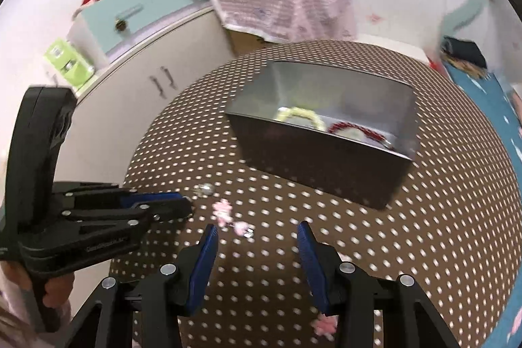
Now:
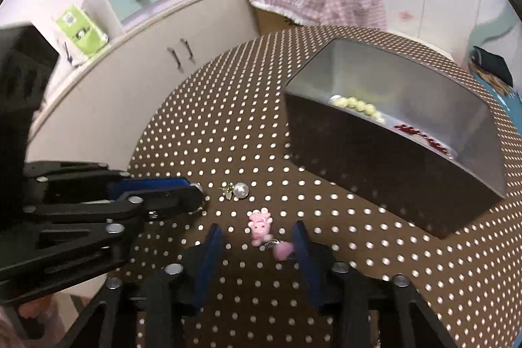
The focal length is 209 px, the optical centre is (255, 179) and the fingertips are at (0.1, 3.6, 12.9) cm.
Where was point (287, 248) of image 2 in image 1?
[244, 229]
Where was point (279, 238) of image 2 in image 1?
[237, 220]
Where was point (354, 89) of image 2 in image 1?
[297, 100]
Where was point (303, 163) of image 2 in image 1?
[253, 164]
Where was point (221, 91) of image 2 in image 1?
[194, 115]
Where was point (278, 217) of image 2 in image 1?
[235, 205]
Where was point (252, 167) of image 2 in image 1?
[216, 172]
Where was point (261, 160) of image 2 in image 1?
[223, 166]
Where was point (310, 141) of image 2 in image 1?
[255, 148]
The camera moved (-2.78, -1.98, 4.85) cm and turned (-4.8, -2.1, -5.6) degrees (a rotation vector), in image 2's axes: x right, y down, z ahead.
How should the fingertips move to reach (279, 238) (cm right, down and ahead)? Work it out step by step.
Same point in image 1: (237, 220)
Lens distortion: small
Without the rotation = (237, 220) rotated by (4.8, 2.1, 5.6) degrees = (242, 200)
Shift in y = 200 − 238 = -38 px
Pixels from centre = 200 − 179 = 21 px
Depth = (focal length × move down − pixels from centre × move ahead) ÷ shift = (209 × (-1.98) − 21 × 4.85) ÷ (-38) = (-413.82 − 101.85) ÷ (-38) = -515.67 ÷ (-38) = 13.6 cm
Right of the camera ≈ 1.6 cm
Down from the camera ≈ 4.0 cm
From the fingertips = (right, down, depth) − fingertips = (1.6, 4.0, 13.6) − (0.1, 3.6, 12.9) = (1.5, 0.4, 0.7) cm
Would the fingertips close on that exact spot? maybe
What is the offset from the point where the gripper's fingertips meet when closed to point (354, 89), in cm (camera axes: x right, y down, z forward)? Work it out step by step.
Same point in image 1: (297, 100)
Lens distortion: too large to triangulate
Estimated depth ≈ 16.6 cm
Right of the camera ≈ 9.3 cm
Down from the camera ≈ -8.4 cm
From the fingertips = (right, down, depth) − fingertips = (9.3, -8.4, 16.6) − (0.1, 3.6, 12.9) = (9.2, -12.0, 3.7) cm
Would the fingertips close on that exact spot? no
